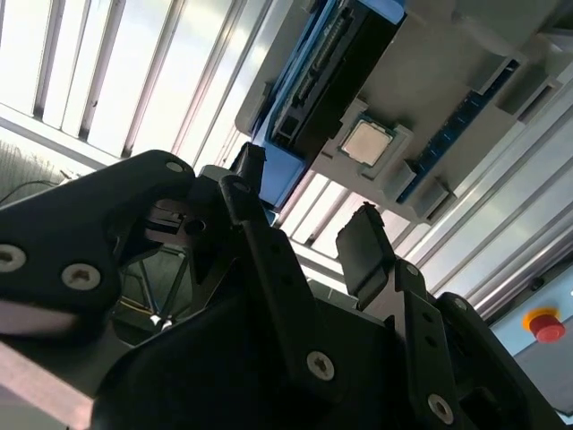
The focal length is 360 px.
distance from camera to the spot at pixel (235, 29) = 273 millimetres.
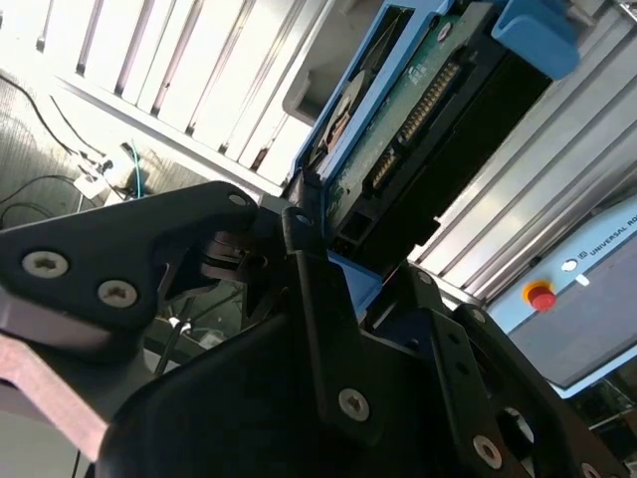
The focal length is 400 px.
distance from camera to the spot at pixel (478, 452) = 69 millimetres.
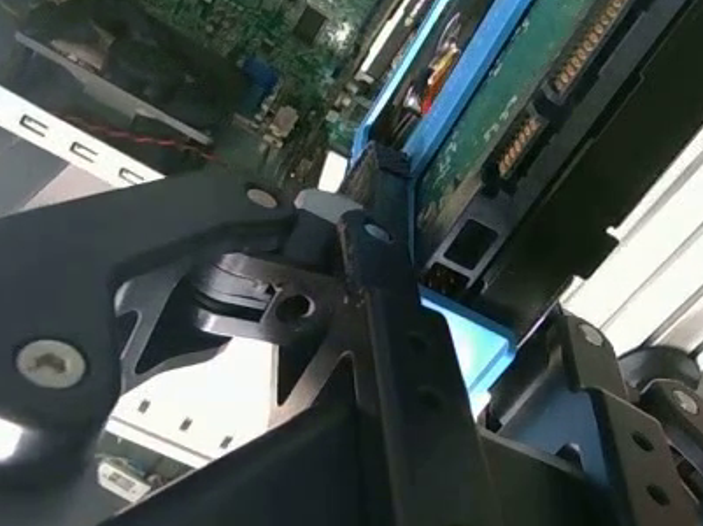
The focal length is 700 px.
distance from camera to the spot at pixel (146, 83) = 323 millimetres.
